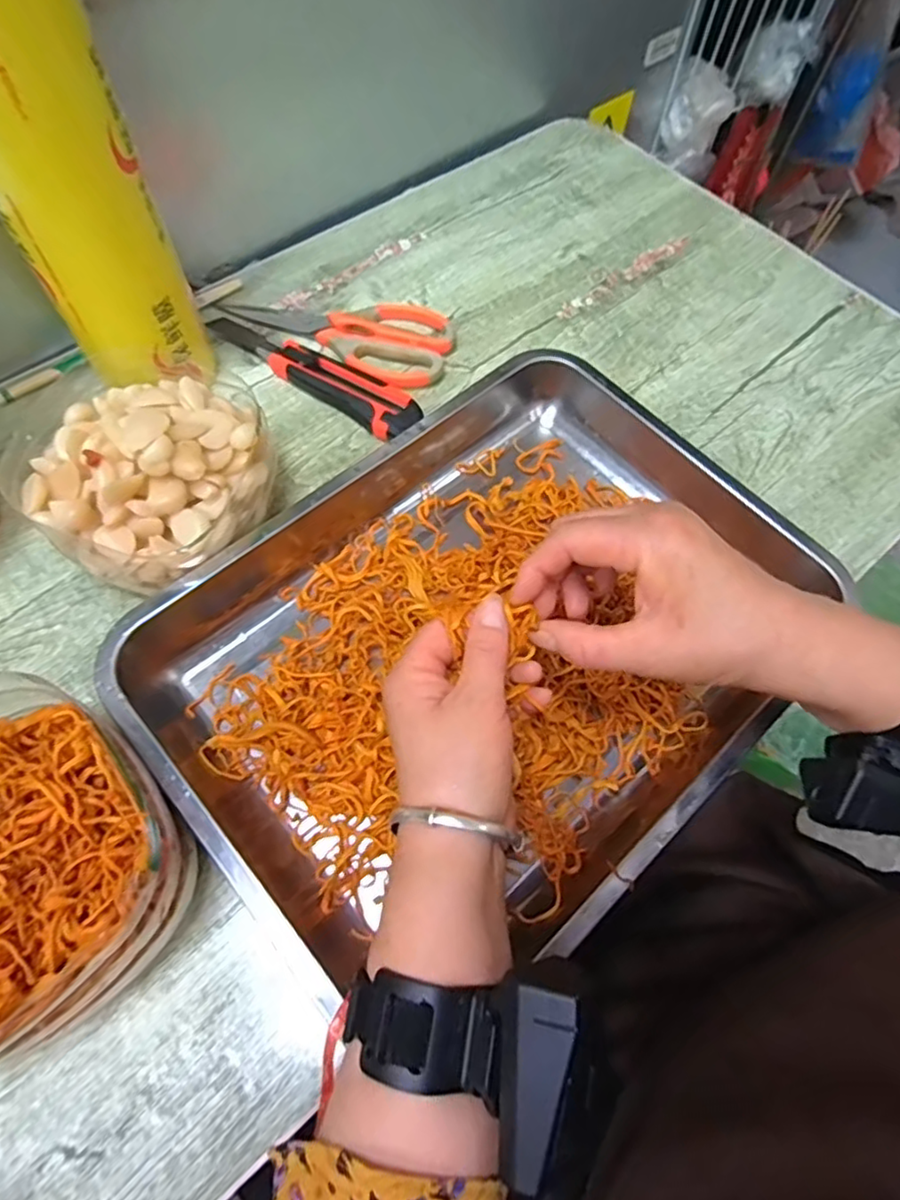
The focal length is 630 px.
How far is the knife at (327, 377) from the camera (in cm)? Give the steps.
Edges: (222, 314), (407, 430)
Physical size across the view ≈ 17.6 cm
Size in the image = sqrt((407 - 222)^2 + (430 - 314)^2) = 218 px
Depth = focal length * physical size / size in the image = 630 * 17.6 / 218 = 50.9 cm
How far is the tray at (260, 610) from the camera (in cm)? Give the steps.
Edges: (225, 878), (767, 504)
Physical size across the view ≈ 41.5 cm
Size in the image = sqrt((767 - 225)^2 + (878 - 504)^2) = 659 px
Depth = focal length * physical size / size in the image = 630 * 41.5 / 659 = 39.7 cm
